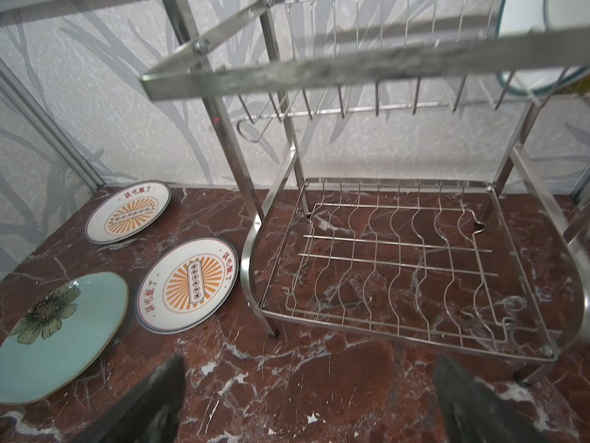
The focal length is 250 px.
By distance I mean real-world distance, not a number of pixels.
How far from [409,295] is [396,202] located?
7.70 inches

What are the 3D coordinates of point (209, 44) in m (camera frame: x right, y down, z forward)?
(-0.063, -0.122, 0.188)

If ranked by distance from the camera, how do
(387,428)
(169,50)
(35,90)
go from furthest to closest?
1. (35,90)
2. (169,50)
3. (387,428)

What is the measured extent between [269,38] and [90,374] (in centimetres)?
50.6

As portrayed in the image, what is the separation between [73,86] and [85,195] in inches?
12.15

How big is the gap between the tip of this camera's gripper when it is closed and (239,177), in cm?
20.5

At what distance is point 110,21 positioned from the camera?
47.3cm

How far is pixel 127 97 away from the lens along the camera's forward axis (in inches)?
22.78

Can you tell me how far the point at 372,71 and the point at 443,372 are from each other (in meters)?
0.112

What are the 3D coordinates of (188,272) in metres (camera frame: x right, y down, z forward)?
(-0.197, 0.090, 0.473)

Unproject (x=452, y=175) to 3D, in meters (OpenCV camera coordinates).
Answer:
(0.333, -0.091, 0.507)

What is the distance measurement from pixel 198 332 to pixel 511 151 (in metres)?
0.515

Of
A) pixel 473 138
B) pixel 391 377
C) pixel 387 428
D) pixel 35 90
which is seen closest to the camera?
pixel 387 428

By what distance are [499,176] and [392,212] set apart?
0.176 meters

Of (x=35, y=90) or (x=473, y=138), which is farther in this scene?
(x=35, y=90)

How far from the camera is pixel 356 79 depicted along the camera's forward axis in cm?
10.6

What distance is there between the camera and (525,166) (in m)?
0.291

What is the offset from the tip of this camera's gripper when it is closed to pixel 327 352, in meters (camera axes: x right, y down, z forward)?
(0.040, 0.117, 0.244)

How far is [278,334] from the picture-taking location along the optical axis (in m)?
0.370

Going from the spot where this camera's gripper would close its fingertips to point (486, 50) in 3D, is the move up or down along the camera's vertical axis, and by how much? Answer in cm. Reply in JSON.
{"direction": "up", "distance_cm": 11.0}

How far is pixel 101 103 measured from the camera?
23.82 inches

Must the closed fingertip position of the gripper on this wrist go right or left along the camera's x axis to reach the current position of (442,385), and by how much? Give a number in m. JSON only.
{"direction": "right", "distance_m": 0.048}

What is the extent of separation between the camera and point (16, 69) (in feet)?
1.938

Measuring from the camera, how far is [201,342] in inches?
15.14

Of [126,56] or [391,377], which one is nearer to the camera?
[391,377]

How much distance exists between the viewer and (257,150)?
0.593m
